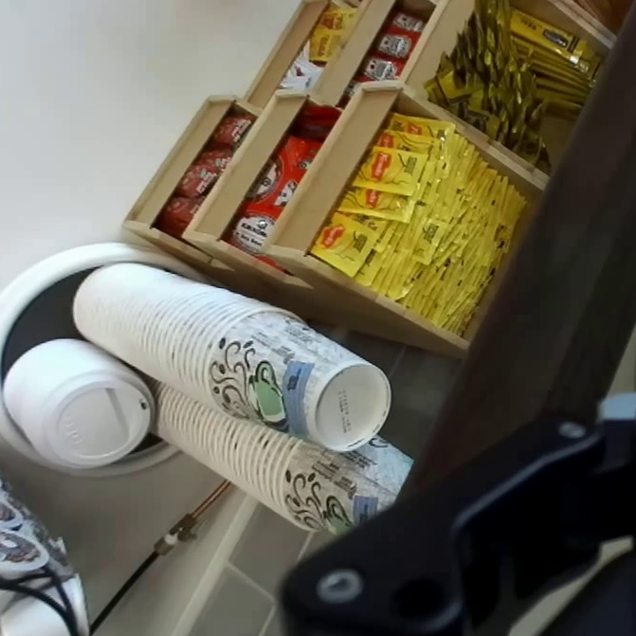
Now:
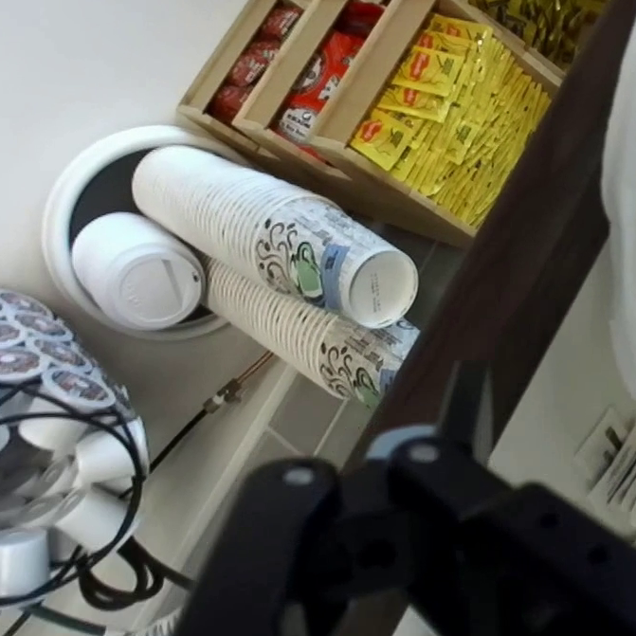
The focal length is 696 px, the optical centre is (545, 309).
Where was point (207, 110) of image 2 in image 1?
[155, 224]
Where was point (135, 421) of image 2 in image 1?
[72, 579]
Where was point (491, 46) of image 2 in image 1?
[454, 142]
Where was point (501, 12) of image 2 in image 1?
[463, 108]
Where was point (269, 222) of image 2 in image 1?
[224, 341]
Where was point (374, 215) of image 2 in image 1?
[337, 322]
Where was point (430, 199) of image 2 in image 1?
[399, 303]
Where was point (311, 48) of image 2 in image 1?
[265, 154]
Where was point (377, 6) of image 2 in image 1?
[334, 108]
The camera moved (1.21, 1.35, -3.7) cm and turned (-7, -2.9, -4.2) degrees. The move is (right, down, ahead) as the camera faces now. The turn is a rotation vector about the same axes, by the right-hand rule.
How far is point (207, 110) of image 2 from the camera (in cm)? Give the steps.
Same point in image 1: (155, 224)
Lens distortion: small
With the camera's turn undone = (155, 224) rotated by (7, 2.9, 4.2) degrees = (201, 112)
Disparity in x = 201 - 207 = -6 px, too small to triangulate
Depth: about 71.2 cm
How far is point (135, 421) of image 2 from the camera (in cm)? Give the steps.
Same point in image 1: (72, 579)
Lens distortion: small
With the camera's turn undone = (72, 579) rotated by (7, 2.9, 4.2) degrees = (123, 447)
Disparity in y = 447 - 421 = 26 px
Pixels from centre = 447 - 309 = 138 px
Depth = (focal length * move down - pixels from centre * move ahead) / disparity = (696 * 1.35 - 138 * (-3.7)) / 26 = (939.6 - (-510.6)) / 26 = 1450.2 / 26 = 55.8 cm
